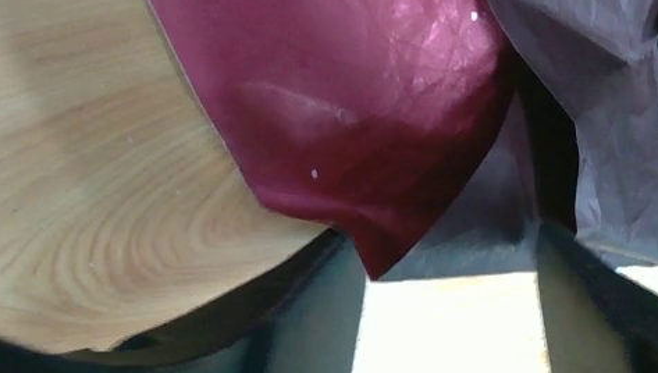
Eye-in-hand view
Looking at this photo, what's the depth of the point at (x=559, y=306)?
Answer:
Around 106 millimetres.
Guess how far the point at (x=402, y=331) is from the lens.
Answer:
Around 182 millimetres.
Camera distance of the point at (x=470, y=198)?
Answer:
Around 138 millimetres.
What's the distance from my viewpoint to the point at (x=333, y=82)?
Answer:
Around 126 millimetres.
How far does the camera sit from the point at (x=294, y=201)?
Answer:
Around 141 millimetres.
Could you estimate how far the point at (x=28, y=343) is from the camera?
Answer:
Around 144 millimetres.
